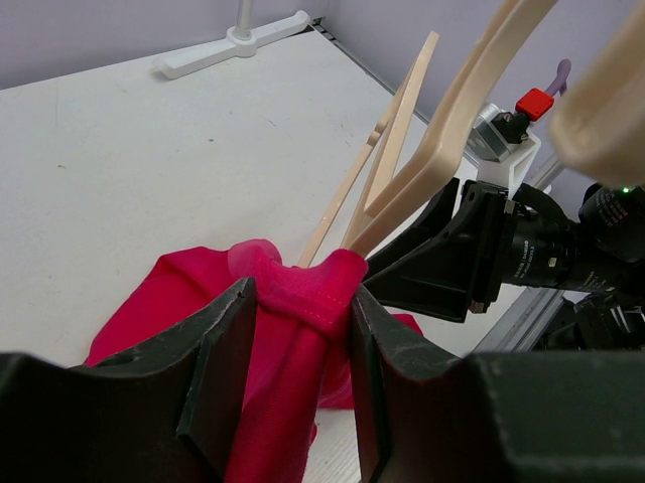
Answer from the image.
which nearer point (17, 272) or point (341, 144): Point (17, 272)
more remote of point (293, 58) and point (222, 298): Point (293, 58)
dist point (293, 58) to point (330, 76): 0.081 m
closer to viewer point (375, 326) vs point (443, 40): Point (375, 326)
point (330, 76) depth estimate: 0.783 m
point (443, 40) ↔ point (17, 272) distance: 0.779 m
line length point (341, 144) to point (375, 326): 0.619 m
